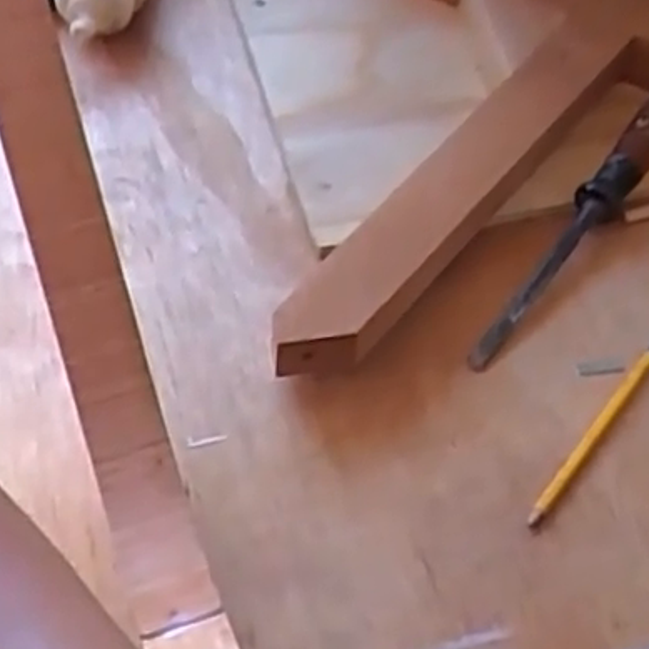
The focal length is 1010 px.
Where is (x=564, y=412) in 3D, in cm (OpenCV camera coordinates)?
(14.0, 5.1, 59.7)

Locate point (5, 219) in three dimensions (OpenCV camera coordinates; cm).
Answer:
(-20.8, -6.9, 64.8)

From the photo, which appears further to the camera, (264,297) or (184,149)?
(184,149)

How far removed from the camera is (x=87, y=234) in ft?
1.631

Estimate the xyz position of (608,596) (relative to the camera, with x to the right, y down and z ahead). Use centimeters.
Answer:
(14.8, 14.2, 54.1)

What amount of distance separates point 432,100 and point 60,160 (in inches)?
11.50

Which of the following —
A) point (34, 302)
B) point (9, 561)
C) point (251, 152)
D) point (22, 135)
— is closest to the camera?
point (9, 561)

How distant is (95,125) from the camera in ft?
2.315

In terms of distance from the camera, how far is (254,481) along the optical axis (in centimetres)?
56.5

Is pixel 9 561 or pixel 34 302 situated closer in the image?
pixel 9 561

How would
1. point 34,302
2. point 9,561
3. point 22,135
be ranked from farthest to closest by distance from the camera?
point 34,302 → point 22,135 → point 9,561

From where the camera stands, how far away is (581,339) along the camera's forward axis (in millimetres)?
620

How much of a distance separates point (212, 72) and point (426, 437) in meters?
0.319

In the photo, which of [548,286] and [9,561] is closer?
[9,561]

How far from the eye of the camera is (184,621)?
0.475 m

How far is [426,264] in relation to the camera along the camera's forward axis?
24.50 inches

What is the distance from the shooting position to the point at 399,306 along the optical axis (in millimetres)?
613

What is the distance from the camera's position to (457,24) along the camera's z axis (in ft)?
2.387

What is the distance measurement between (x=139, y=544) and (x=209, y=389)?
0.127 m

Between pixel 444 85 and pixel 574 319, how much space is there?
190 millimetres

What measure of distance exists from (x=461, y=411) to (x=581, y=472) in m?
0.075

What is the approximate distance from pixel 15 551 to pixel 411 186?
15.06 inches

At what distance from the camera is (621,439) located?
23.19 inches
